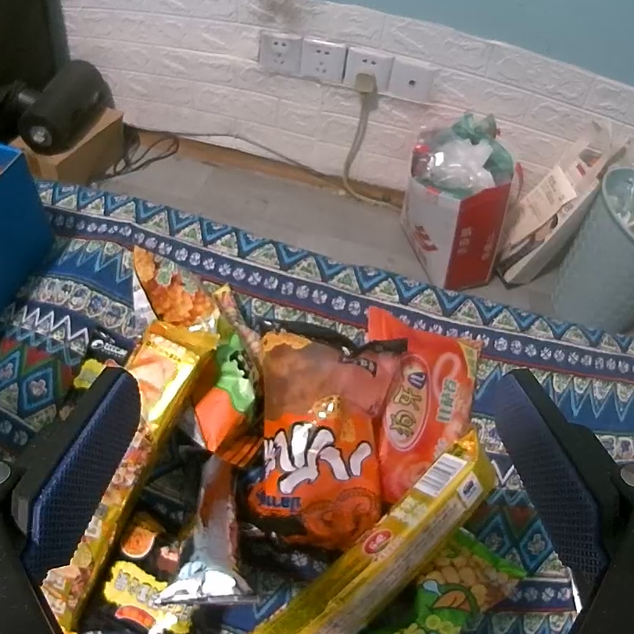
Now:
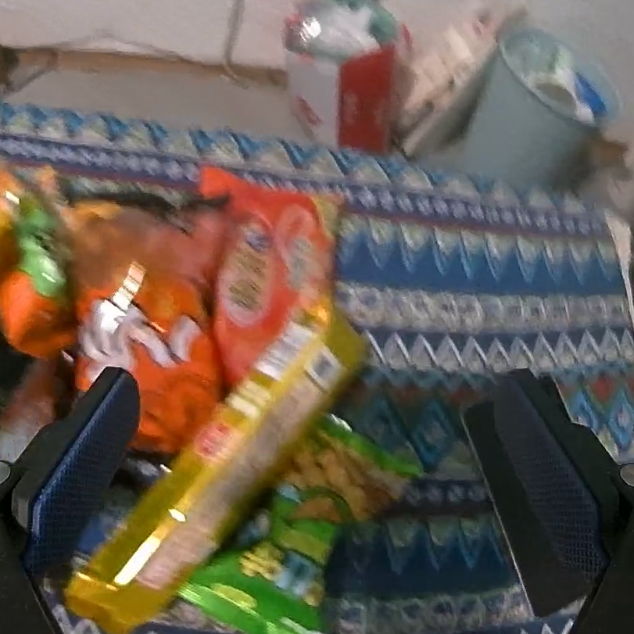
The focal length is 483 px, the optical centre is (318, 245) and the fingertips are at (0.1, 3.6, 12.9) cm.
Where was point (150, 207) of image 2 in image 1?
[334, 343]
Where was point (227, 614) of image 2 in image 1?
out of view
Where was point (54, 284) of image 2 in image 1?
[247, 401]
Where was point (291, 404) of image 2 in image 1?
[443, 518]
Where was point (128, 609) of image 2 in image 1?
out of view
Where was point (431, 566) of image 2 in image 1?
out of view
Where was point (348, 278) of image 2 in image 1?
[480, 413]
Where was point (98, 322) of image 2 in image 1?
[294, 442]
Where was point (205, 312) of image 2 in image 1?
[374, 437]
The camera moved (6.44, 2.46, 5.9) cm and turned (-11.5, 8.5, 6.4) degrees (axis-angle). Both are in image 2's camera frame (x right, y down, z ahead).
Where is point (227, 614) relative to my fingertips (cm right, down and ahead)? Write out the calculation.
In image 1: out of view, so can't triangulate
Depth by eye ≈ 18.6 cm
Right of the camera ≈ -4.6 cm
Down from the camera ≈ 18.4 cm
From the fingertips = (right, down, depth) - fingertips = (-4.6, 18.4, 18.6) - (0.1, 3.6, 12.9) = (-4.7, 14.8, 5.7) cm
Between the fingers? no
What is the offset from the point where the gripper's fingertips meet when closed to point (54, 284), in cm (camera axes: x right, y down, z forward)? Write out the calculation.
In image 1: (247, 401)
Lens distortion: too large to triangulate
Depth by eye ≈ 23.3 cm
Right of the camera ≈ -14.3 cm
Down from the camera ≈ 2.1 cm
From the fingertips = (right, down, depth) - fingertips = (-14.3, 2.1, 23.3) - (0.1, 3.6, 12.9) = (-14.4, -1.5, 10.4) cm
Between the fingers? no
